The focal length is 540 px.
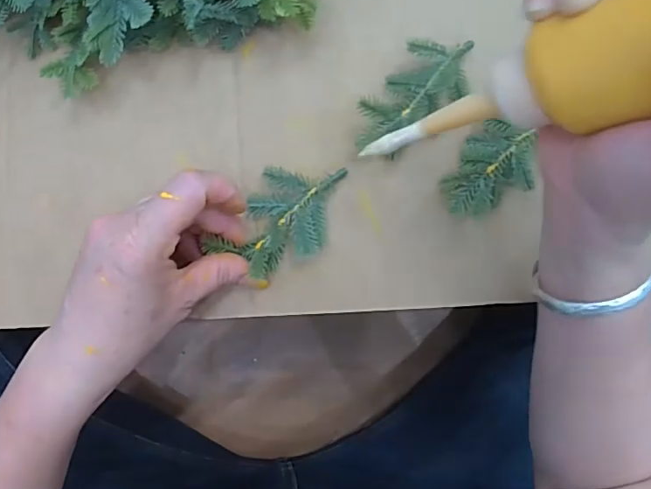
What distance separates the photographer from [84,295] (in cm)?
23.3

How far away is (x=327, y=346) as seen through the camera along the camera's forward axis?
0.550 meters

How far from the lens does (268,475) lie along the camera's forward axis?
0.428 metres

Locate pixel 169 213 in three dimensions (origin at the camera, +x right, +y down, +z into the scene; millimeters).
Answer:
(-69, -15, 234)

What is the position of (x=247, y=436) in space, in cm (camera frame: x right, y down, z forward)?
(-7.9, 19.9, 52.8)

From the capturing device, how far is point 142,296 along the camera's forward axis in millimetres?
236

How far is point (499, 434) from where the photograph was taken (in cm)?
42.5

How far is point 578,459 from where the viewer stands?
0.831 ft

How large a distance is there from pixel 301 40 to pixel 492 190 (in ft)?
0.451

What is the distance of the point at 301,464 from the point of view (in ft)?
1.418

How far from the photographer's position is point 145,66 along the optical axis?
0.998 ft

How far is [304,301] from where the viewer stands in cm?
30.2

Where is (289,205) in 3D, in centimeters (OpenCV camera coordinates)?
(-2.0, -2.1, 29.2)
